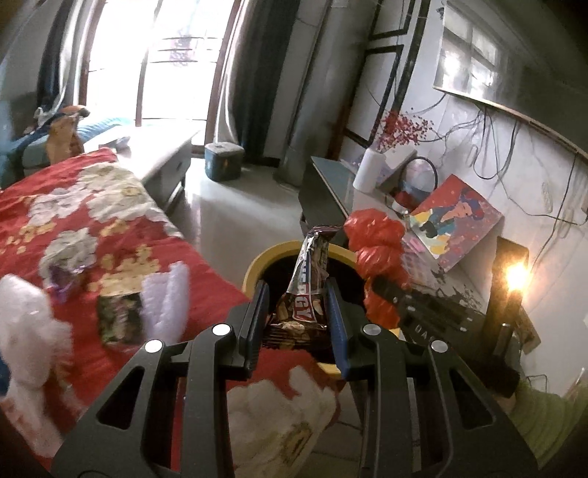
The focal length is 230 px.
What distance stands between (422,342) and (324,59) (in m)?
1.759

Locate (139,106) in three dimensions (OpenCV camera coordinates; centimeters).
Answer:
(-153.3, -126.9, 158.6)

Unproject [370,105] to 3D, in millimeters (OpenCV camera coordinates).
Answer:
(538, -912, 1356)

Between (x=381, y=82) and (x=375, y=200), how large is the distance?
0.958 m

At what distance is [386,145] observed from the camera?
89.9 cm

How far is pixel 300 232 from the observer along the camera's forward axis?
1.379 m

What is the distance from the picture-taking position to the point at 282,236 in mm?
1319

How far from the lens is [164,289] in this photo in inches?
6.91

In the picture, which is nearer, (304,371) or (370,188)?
(304,371)

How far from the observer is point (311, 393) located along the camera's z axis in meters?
0.174

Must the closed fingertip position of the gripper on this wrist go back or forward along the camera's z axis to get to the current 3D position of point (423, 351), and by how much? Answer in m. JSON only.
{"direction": "back", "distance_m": 0.066}

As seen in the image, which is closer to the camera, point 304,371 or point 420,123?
point 304,371

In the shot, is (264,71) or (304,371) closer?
(304,371)

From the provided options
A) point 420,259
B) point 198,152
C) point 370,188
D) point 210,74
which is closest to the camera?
point 420,259

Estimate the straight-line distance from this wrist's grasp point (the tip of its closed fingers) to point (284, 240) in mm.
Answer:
1159

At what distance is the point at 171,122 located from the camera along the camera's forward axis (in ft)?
6.073

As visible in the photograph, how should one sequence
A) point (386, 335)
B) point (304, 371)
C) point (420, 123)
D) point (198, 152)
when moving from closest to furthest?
point (386, 335) < point (304, 371) < point (420, 123) < point (198, 152)

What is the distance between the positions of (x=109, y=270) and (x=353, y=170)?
120.9 centimetres

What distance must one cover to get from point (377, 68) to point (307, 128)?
726mm

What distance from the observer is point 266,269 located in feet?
1.276

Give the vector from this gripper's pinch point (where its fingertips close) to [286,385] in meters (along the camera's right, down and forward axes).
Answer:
(-0.007, 0.099, 0.038)

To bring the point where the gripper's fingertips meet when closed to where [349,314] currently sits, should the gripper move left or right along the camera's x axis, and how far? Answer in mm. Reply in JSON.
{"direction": "right", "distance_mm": 22}

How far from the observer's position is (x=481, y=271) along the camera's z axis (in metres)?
0.600

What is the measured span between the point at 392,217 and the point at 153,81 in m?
2.383

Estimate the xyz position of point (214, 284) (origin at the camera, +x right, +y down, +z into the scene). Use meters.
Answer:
(-0.092, 0.057, 0.243)

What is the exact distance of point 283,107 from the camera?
5.746ft

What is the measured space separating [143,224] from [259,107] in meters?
1.749
